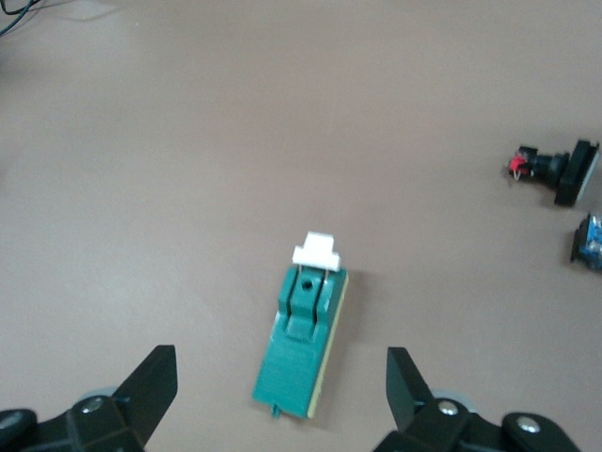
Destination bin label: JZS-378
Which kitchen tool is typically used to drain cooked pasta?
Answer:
A colander
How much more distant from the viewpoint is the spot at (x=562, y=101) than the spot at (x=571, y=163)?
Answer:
Around 6.9 centimetres deeper.
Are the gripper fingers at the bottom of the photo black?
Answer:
Yes, the gripper fingers are black.
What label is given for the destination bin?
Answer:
The destination bin label is JZS-378.
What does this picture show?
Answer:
It shows a robot gripper's view of a plain greyish-beige surface with a few small electrical-looking parts lying on it.
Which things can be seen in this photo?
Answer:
There is a teal device with a white end piece, a black part with a red bit, a blue and black part, some dark wires and two black gripper fingers.
